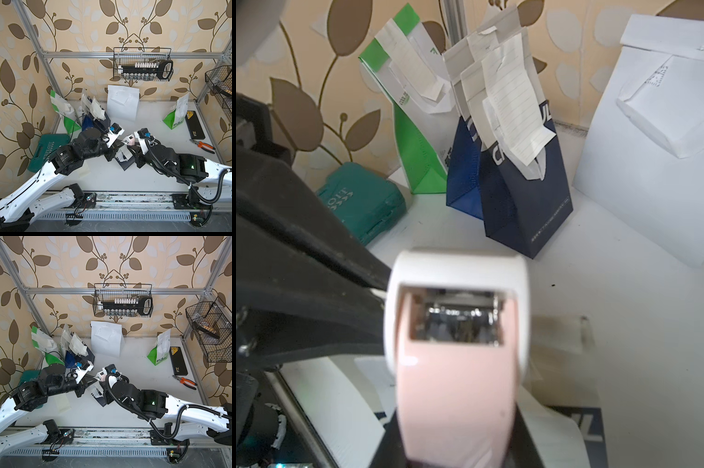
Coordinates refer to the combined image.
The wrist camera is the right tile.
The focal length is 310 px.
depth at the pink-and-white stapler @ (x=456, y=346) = 6.5 centimeters
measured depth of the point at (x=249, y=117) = 13.0 centimeters
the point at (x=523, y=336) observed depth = 6.7 centimeters
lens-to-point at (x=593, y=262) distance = 49.0 centimeters
